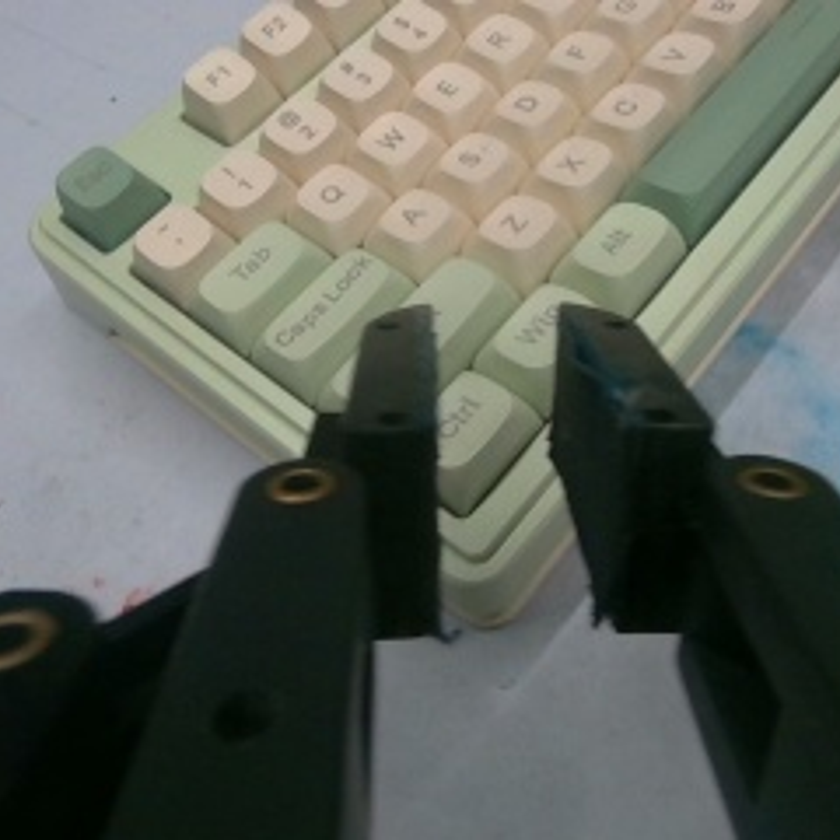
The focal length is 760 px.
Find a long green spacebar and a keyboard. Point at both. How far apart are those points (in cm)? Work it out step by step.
Long green spacebar: pixel (698, 169), depth: about 14.9 cm
Keyboard: pixel (488, 159), depth: about 15.8 cm
Offset across the image: about 4.1 cm
Depth offset = 15.8 - 14.9 = 0.9 cm
Total distance = sqrt(offset across the image^2 + depth offset^2) = sqrt(4.1^2 + 0.9^2) = 4.2 cm
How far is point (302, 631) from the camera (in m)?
0.060
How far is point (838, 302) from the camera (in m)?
0.161
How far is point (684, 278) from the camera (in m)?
0.145
